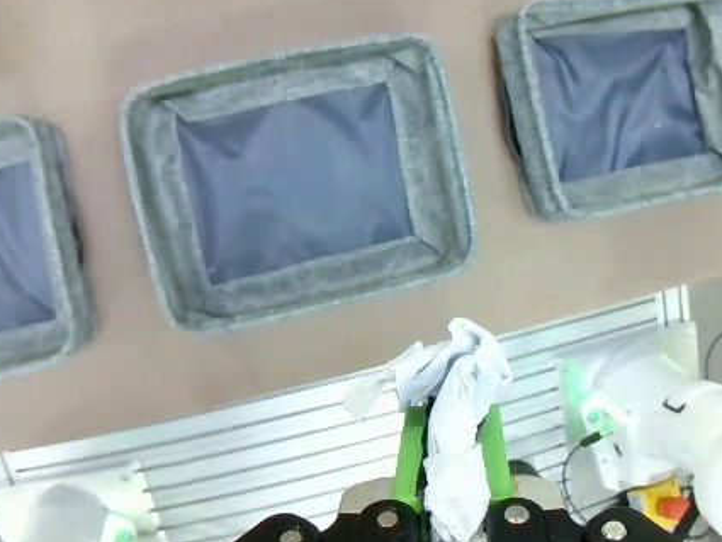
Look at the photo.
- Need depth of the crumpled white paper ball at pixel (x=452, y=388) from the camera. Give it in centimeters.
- ~13.6 cm.
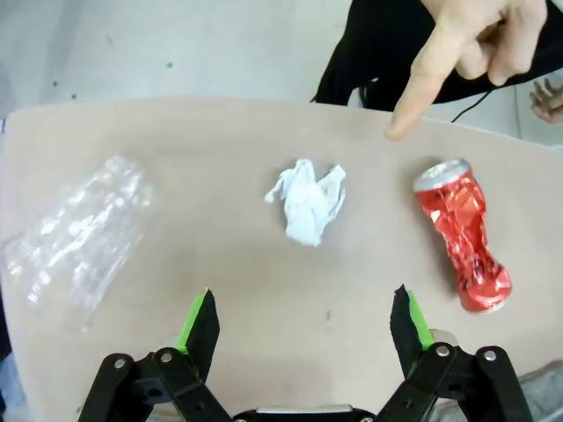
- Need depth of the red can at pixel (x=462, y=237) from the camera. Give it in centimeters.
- ~22.6 cm.
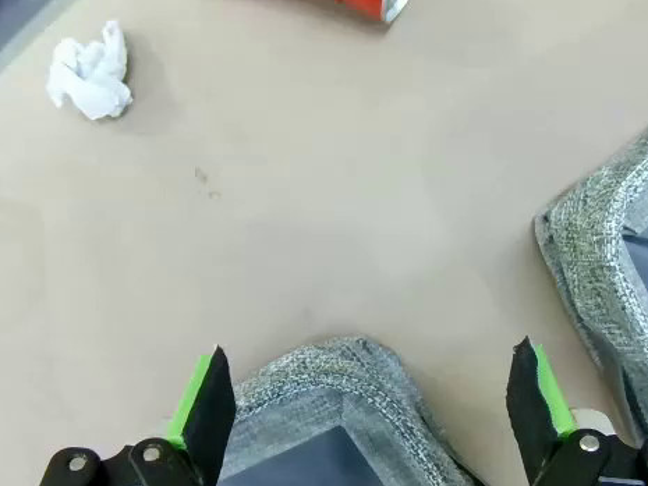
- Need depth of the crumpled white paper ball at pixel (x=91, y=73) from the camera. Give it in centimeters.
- ~26.7 cm.
